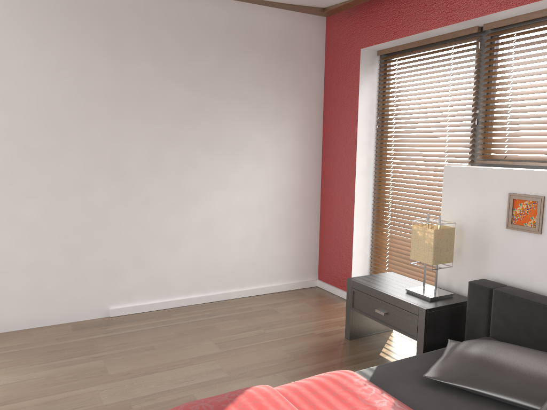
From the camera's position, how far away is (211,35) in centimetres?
372

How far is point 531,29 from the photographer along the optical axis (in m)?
2.82

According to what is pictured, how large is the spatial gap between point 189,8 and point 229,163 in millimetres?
1233

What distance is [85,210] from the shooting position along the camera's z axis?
342 centimetres

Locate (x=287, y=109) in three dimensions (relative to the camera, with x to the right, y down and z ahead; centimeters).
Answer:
(12, -83, 413)

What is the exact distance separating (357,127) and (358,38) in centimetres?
72

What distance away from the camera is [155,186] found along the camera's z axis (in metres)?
3.65

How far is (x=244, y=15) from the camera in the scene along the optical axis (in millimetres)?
3843

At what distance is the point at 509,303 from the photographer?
96.4 inches

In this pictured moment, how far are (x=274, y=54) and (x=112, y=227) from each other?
6.36 ft

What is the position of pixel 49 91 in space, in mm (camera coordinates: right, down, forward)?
(-1520, -772, 3222)

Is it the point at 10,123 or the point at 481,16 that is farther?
the point at 10,123

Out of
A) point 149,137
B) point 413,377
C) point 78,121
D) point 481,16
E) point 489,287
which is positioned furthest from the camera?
point 149,137

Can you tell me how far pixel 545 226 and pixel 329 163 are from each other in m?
2.07

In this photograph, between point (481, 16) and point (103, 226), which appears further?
point (103, 226)

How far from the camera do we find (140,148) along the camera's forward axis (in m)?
3.56

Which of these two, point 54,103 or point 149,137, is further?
point 149,137

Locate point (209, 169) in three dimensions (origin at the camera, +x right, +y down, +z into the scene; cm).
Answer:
(-52, -29, 385)

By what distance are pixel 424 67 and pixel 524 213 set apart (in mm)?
1496

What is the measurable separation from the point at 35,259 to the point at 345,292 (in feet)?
8.03

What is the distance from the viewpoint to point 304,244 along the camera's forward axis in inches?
172

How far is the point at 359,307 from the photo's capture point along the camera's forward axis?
3130 mm

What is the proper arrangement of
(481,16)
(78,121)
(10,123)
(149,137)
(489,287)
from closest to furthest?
(489,287) → (481,16) → (10,123) → (78,121) → (149,137)
